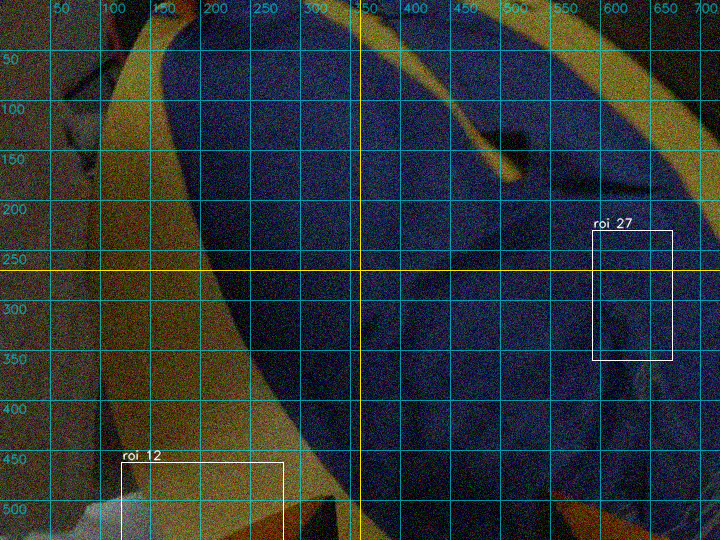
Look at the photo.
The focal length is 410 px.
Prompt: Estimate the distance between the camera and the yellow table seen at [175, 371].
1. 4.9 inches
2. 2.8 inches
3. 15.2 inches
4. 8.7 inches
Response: 4

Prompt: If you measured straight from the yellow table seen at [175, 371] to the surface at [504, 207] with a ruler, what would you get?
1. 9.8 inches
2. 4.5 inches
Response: 1

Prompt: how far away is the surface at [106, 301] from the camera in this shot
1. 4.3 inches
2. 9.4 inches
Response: 2

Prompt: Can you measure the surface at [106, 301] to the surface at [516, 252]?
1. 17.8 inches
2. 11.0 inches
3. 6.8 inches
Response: 2

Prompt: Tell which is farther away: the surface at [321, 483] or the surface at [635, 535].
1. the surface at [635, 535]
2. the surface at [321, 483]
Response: 2

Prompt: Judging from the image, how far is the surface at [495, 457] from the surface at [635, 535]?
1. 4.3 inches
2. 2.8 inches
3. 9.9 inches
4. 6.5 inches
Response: 1

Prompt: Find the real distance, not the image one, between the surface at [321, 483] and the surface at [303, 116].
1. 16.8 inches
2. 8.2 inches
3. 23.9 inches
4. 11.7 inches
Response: 4

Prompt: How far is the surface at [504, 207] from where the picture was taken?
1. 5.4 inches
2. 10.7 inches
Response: 2

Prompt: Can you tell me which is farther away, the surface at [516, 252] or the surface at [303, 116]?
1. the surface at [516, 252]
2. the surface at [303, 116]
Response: 2

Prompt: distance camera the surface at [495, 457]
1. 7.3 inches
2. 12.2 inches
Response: 1

